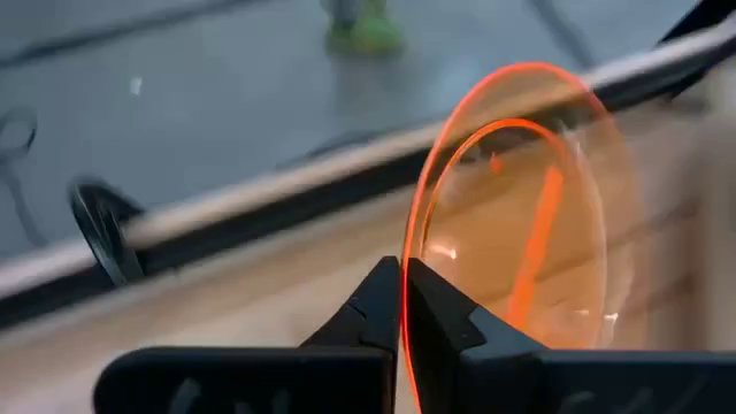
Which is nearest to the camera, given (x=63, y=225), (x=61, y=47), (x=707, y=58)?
(x=707, y=58)

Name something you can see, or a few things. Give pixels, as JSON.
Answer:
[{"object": "translucent orange plate", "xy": [518, 213]}]

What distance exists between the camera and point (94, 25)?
1.497m

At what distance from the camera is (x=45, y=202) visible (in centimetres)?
122.7

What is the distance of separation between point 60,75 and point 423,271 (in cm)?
184.6

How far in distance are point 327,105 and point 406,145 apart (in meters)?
1.173

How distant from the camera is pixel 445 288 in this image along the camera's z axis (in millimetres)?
82

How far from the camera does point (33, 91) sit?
1.371m

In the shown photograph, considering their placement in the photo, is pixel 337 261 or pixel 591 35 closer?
pixel 337 261

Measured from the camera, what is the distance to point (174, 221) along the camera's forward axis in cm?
24.5

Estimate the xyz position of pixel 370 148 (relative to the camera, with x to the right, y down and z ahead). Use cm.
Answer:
(0.0, -4.3, 26.6)

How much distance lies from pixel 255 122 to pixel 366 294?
1.370 metres

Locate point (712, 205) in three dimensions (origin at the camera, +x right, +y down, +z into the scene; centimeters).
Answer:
(22.2, -0.3, 24.0)

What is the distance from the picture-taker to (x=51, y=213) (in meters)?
1.222

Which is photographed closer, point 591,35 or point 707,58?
point 707,58

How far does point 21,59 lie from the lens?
4.663 ft

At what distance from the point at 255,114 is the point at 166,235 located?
47.40 inches

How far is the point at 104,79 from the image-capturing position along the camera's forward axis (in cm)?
139.9
